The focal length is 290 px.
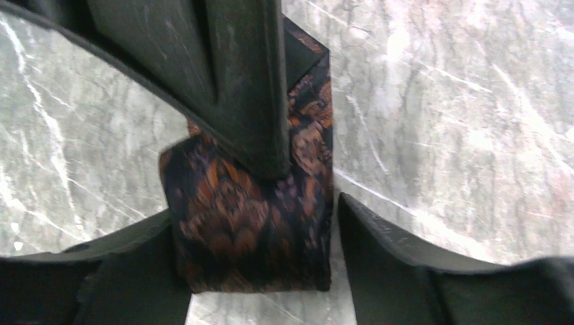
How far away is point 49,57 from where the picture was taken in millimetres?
168

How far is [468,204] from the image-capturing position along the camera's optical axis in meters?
0.15

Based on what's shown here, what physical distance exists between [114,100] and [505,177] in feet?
0.71

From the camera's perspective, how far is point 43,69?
0.550 feet

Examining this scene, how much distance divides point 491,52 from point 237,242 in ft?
0.55

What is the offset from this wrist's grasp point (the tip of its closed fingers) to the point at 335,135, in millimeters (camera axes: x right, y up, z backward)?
(33, 33, -8)

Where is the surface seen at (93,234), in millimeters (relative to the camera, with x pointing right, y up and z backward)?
(-105, -38, -158)

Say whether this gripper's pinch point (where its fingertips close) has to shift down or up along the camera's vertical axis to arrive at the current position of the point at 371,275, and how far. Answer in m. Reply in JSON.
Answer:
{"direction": "down", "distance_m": 0.017}

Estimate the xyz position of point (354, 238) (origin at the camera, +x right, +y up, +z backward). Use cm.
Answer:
(2.6, -2.9, -11.3)

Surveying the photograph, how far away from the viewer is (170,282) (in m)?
0.10

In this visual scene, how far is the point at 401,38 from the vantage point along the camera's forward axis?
16.1cm

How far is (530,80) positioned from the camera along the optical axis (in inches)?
6.14

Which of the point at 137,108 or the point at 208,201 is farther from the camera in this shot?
the point at 137,108

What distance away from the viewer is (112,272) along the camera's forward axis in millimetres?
64

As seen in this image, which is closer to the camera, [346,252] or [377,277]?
[377,277]

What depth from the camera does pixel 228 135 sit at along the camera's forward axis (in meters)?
0.09

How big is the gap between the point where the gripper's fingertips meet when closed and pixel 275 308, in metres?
0.06

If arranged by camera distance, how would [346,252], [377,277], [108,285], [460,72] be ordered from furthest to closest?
[460,72] > [346,252] > [377,277] > [108,285]

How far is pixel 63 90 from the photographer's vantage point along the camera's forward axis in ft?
0.55

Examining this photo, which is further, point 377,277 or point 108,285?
point 377,277

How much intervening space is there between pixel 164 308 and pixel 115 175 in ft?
0.32

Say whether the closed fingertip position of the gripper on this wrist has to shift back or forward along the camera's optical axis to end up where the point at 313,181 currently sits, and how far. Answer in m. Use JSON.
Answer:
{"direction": "back", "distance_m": 0.046}

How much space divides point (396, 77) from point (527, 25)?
7.8cm

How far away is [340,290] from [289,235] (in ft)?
0.23

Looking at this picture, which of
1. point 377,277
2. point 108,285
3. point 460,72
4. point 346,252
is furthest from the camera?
point 460,72

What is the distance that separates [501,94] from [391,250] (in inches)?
5.18

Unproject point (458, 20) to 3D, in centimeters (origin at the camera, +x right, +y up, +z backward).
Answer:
(9.6, 8.0, -16.0)
